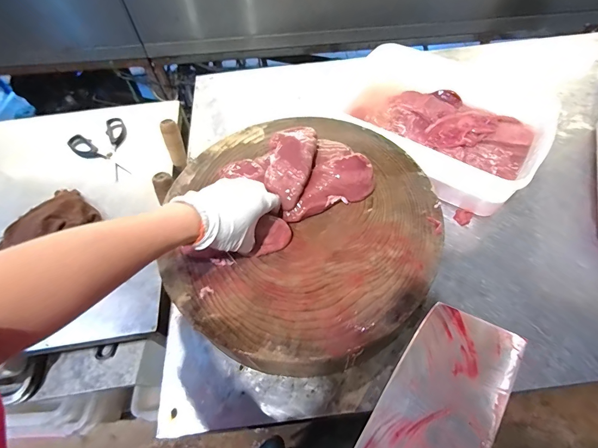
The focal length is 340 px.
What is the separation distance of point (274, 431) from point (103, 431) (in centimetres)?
55.2

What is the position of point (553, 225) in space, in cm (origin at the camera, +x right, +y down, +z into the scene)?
(43.4, 0.3, 56.6)

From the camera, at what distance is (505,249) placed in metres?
0.56

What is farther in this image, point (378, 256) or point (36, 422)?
point (36, 422)

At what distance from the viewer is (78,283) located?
0.954 feet

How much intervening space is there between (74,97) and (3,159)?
0.86 m

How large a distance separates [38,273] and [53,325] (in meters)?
0.05

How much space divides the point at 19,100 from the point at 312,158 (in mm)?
2128

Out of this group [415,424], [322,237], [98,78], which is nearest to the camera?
[415,424]

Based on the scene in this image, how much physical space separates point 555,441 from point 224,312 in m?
1.12

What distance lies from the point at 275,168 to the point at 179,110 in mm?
426

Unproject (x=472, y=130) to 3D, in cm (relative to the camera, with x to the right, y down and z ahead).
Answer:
(33.0, -17.8, 63.4)

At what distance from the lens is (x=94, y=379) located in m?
0.79

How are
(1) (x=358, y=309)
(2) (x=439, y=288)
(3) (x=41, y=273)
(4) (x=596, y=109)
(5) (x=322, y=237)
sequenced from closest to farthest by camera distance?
(3) (x=41, y=273), (1) (x=358, y=309), (5) (x=322, y=237), (2) (x=439, y=288), (4) (x=596, y=109)

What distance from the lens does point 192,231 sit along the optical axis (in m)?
0.34

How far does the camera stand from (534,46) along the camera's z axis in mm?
859

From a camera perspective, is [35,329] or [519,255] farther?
[519,255]

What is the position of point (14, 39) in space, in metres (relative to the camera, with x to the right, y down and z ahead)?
(-1.132, -0.736, 1.379)

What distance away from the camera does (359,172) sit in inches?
19.00

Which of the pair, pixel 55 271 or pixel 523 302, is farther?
pixel 523 302

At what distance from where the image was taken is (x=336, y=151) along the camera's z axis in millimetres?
507

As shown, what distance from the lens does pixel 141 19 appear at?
118.2 cm

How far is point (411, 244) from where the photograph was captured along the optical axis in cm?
45.5
